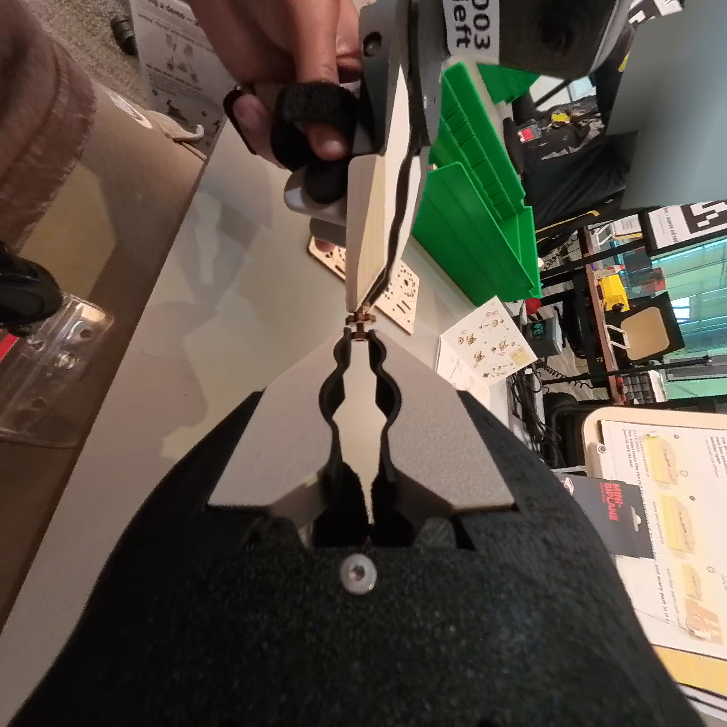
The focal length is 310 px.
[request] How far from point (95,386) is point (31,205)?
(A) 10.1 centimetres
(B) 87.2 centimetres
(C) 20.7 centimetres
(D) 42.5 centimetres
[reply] (A)
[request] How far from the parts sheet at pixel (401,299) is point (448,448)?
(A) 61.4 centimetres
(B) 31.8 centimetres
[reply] (B)
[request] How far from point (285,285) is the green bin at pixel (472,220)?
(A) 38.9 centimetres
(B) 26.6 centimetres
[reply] (B)
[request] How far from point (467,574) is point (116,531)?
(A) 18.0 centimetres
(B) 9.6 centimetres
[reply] (A)
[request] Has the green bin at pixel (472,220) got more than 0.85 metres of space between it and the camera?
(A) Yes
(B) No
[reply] (B)
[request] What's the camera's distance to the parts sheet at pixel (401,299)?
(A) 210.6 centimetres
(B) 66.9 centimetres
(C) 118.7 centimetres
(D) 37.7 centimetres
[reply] (D)
